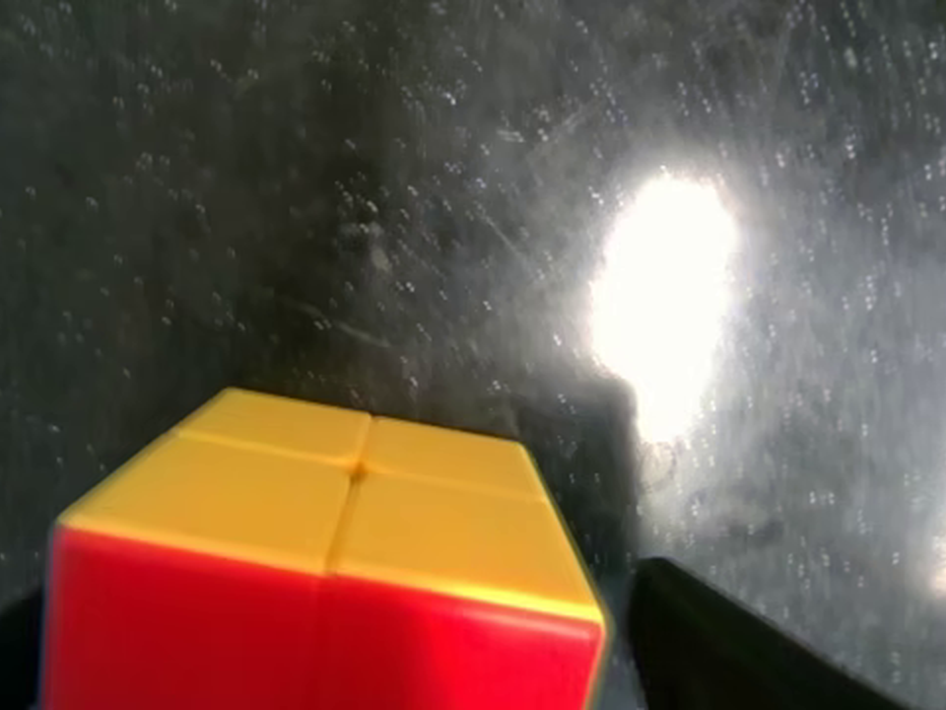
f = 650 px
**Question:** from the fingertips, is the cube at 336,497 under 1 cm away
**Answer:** no

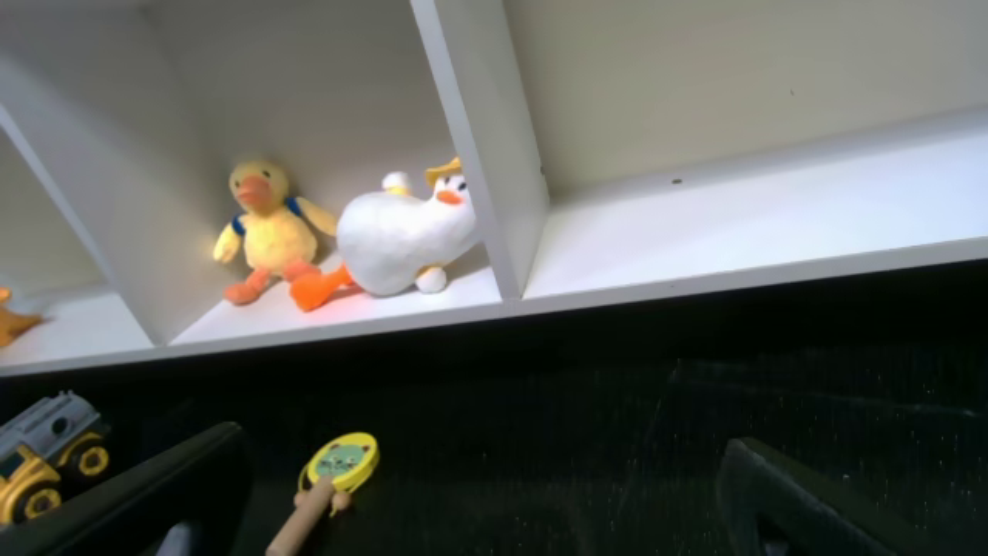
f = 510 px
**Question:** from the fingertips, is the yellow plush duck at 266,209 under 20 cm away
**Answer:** no

